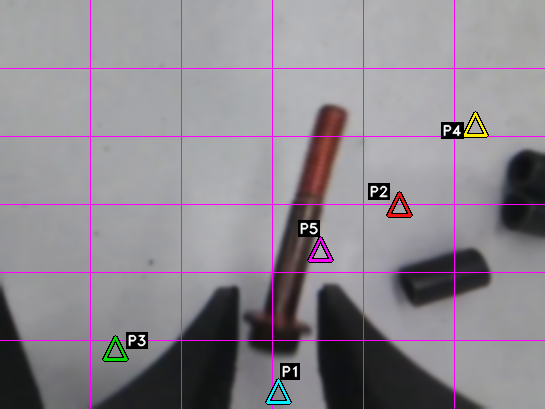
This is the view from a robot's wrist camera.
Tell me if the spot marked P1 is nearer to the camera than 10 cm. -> no
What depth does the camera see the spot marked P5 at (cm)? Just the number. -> 19.1
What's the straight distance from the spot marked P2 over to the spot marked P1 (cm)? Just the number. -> 10.6
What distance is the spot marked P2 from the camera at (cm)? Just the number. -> 19.3
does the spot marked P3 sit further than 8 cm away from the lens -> yes
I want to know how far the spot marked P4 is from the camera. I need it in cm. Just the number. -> 19.1
